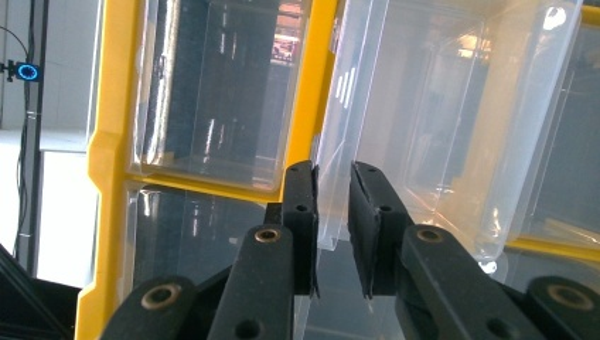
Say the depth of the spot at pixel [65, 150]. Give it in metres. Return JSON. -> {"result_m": 1.35}
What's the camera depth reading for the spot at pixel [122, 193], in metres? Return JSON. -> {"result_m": 0.16}
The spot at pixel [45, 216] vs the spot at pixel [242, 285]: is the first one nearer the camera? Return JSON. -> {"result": false}
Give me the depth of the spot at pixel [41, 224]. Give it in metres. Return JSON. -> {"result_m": 1.37}
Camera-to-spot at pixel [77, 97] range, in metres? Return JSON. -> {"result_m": 1.38}
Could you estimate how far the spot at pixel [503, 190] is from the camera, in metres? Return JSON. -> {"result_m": 0.15}
